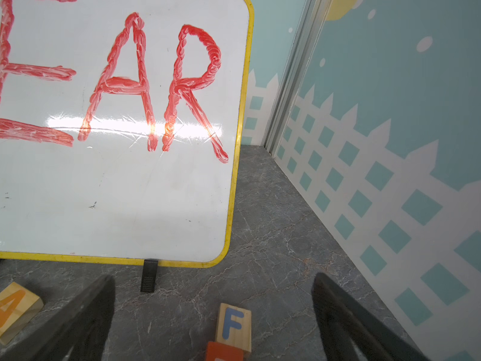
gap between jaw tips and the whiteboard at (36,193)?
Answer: 7.7 inches
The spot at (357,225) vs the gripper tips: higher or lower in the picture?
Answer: higher
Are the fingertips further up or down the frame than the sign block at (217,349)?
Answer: up
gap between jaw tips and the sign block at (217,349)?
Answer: 4.1 inches
